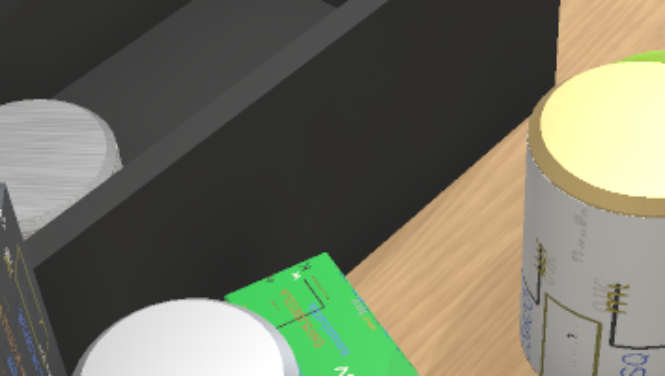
> what is distance of the can at pixel [636, 232] to the camera
[centimeters] A rough figure will do. Spell it out.
forty-four centimetres
> Give me the depth of the spot at [32, 324]. [centimeters] A rough figure will do. Spell it out.
thirty-seven centimetres
> what depth is the spot at [170, 107] at
[centimeters] A rough figure will do. Spell it out.
sixty-five centimetres
> Range to the spot at [195, 184], in centimeters? A rough figure will do. Spell it out.
forty-six centimetres
